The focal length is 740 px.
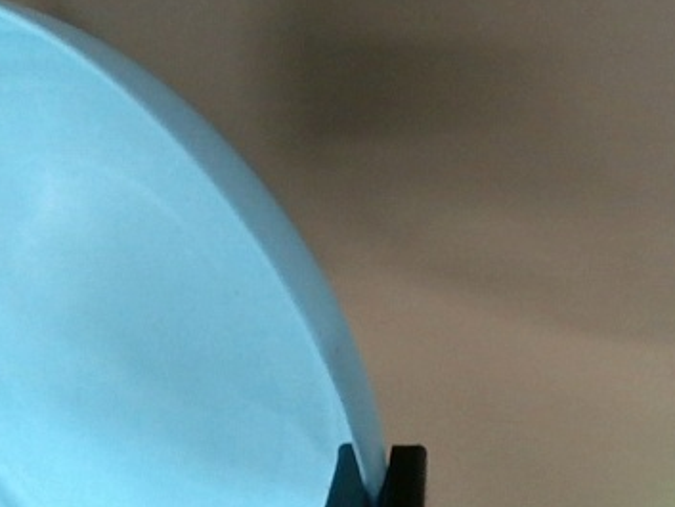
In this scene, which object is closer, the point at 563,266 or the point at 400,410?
the point at 563,266

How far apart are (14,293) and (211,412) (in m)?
0.067

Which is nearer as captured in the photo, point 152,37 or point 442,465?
point 152,37

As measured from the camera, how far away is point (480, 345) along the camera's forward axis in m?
0.373

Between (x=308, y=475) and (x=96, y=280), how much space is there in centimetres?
7.4

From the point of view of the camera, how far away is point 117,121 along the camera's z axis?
166 mm

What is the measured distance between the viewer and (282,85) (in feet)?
1.002

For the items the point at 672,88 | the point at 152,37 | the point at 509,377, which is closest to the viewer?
the point at 672,88

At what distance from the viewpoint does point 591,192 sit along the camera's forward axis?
285 millimetres

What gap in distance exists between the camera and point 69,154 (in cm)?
18.1

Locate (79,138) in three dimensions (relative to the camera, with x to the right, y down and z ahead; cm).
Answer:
(-5.8, -2.7, 17.7)

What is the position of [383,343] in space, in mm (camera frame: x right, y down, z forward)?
(25, 48, 400)

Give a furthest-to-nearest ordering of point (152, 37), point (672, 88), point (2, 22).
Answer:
point (152, 37)
point (672, 88)
point (2, 22)

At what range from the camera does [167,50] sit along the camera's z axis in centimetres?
31.6

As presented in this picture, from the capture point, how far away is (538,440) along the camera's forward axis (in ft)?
1.356

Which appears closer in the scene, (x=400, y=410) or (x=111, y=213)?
(x=111, y=213)

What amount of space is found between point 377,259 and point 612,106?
0.462ft

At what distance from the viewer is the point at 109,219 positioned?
0.186m

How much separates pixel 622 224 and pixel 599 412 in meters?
0.131

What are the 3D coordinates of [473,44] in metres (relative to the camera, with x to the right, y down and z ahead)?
(0.049, -0.075, 0.260)

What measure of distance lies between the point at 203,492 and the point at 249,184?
0.108m

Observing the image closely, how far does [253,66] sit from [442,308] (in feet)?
0.485

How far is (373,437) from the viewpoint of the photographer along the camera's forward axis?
0.151 meters
